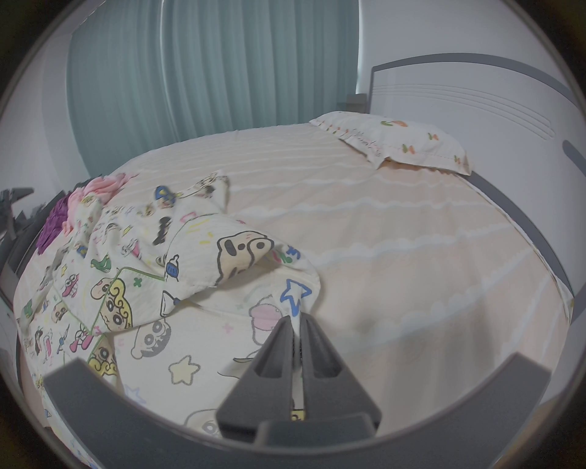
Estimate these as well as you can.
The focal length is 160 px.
1. The spot at pixel (339, 158) — depth? Reply in plain English.
The depth is 0.348 m.
2. Out of the spot at pixel (416, 312) and the spot at pixel (295, 95), which one is the farther away? Reply in plain English.
Farther: the spot at pixel (295, 95)
3. The spot at pixel (432, 200) is how far from the spot at pixel (295, 95)? Reply in plain English.
Approximately 1.409 m.
4. how far between the spot at pixel (416, 312) and the spot at pixel (273, 272)
Reply in plain English.
It comes to 0.117 m.
